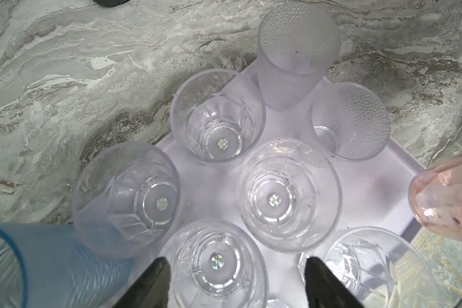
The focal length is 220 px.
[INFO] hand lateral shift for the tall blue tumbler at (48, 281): Left by 10 cm.
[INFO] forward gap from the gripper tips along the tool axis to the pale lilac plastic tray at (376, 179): 15 cm.
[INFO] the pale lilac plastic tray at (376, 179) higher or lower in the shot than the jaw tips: Higher.
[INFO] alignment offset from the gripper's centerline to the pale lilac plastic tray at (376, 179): Right by 17 cm and down by 6 cm.
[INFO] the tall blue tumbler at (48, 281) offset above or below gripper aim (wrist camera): Down by 3 cm.
